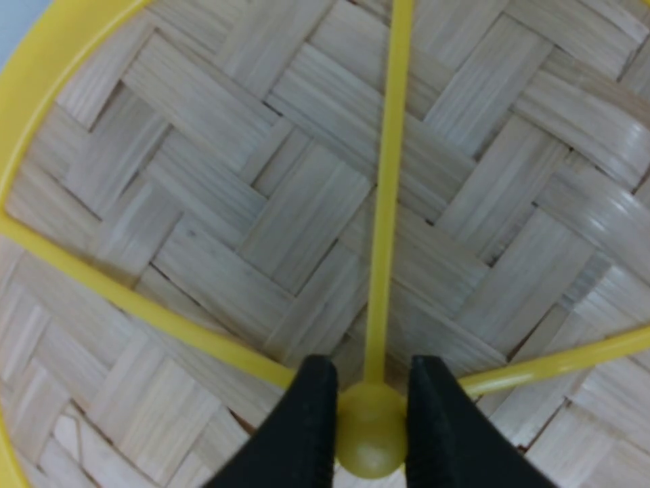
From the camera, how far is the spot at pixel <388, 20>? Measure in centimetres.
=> That's 11.8 cm.
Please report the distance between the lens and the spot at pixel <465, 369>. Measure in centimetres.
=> Roughly 12.1 cm.
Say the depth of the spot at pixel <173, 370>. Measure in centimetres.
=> Depth: 13.1 cm.
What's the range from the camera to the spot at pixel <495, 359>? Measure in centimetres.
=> Approximately 12.0 cm.
